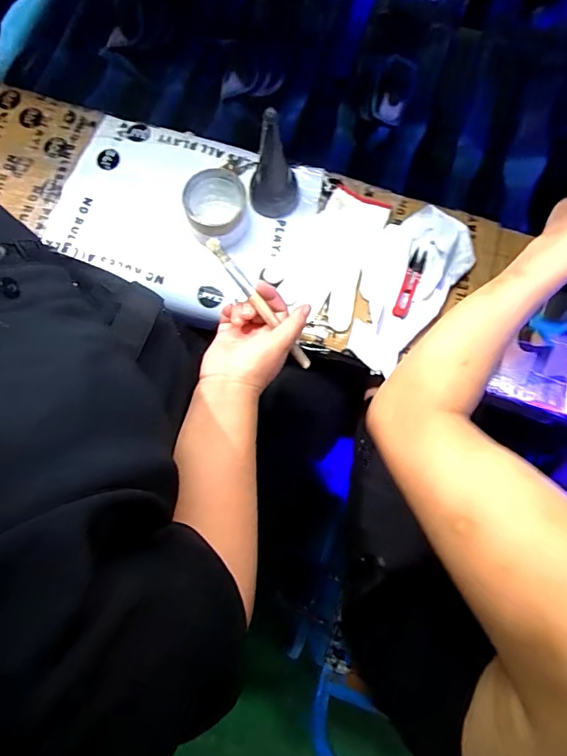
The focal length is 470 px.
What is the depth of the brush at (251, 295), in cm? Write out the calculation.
Opposite edges: (208, 239), (308, 368)
Physical span across the view ≈ 16.6 cm
Span in pixels = sqrt((308 - 208)^2 + (368 - 239)^2) = 163 px
Depth = focal length * physical span / span in pixels = 470 * 16.6 / 163 = 47.9 cm
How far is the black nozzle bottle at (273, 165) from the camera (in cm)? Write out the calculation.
Opposite edges: (273, 109), (273, 219)
Physical span across the view ≈ 13.7 cm
Span in pixels = 219 - 109 = 110 px
Depth = focal length * physical span / span in pixels = 470 * 13.7 / 110 = 58.5 cm
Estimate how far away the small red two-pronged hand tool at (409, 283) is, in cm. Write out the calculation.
Opposite edges: (423, 251), (400, 318)
Physical span across the view ≈ 9.6 cm
Span in pixels = sqrt((423 - 400)^2 + (318 - 251)^2) = 71 px
Depth = focal length * physical span / span in pixels = 470 * 9.6 / 71 = 63.5 cm
